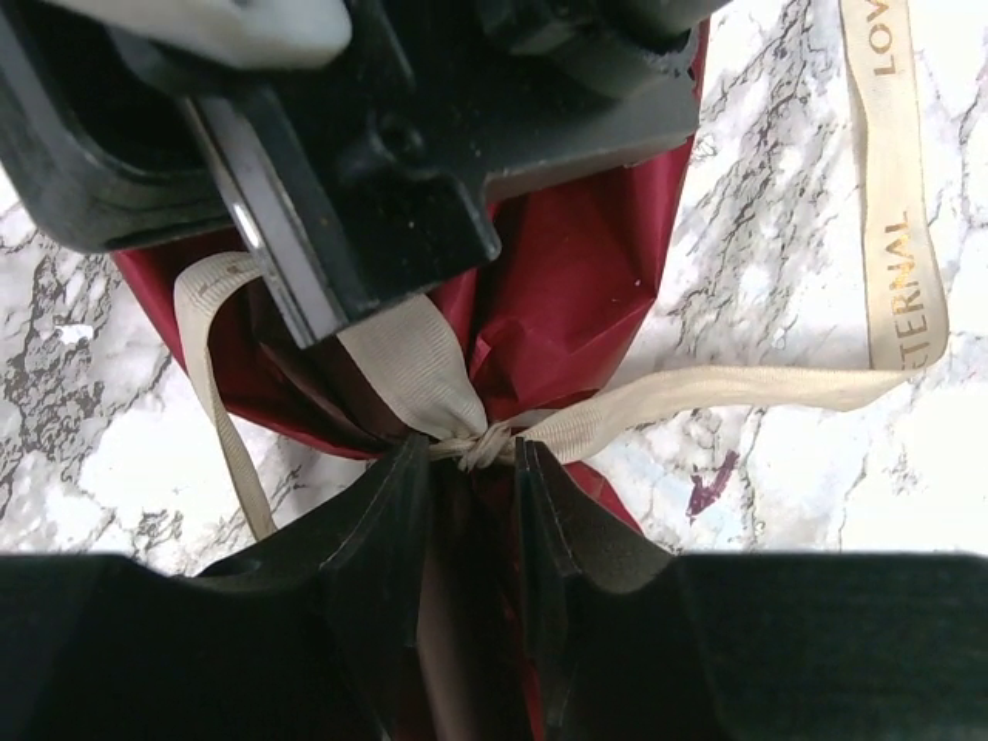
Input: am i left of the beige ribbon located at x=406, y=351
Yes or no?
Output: No
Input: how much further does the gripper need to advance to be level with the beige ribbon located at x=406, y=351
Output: 1.2 centimetres
